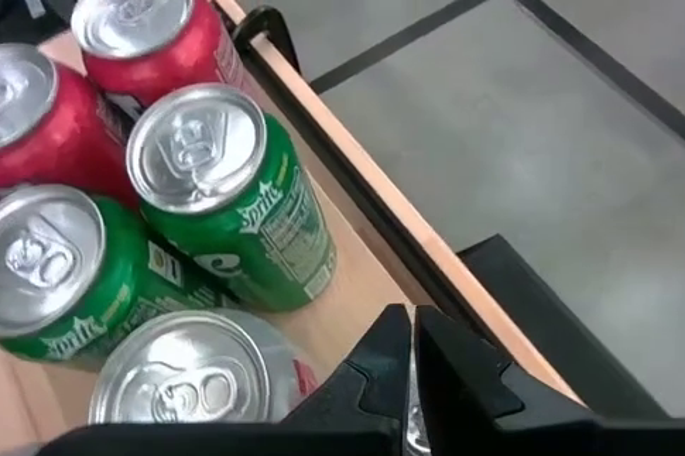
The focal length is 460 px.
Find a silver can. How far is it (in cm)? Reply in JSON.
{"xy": [195, 381], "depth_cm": 13.5}
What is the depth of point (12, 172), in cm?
18.2
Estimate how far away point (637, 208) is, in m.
1.34
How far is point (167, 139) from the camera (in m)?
0.17
